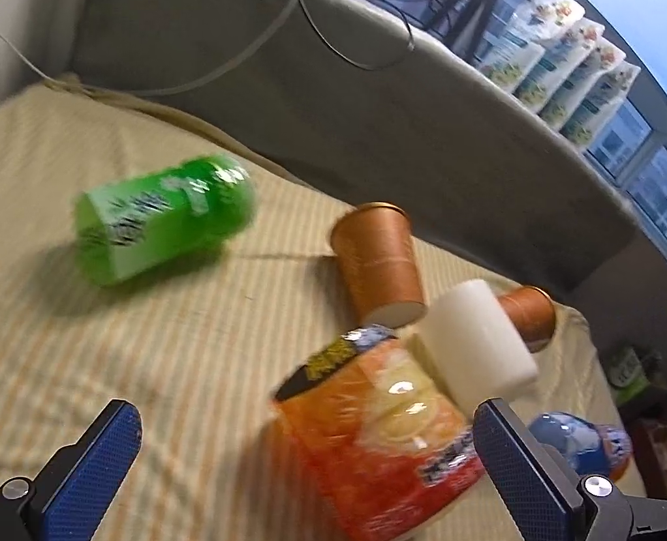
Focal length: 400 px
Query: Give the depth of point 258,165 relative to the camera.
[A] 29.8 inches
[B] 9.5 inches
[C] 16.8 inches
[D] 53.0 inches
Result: [C]
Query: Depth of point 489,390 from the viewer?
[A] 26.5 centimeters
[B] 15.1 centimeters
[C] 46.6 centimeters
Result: [A]
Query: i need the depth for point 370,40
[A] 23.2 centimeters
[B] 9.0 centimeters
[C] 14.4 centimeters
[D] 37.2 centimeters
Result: [D]
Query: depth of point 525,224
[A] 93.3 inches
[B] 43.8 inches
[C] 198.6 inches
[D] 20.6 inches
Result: [D]
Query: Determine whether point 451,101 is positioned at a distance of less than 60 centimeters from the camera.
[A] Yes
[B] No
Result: [A]
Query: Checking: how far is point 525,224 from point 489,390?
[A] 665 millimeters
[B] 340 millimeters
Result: [B]
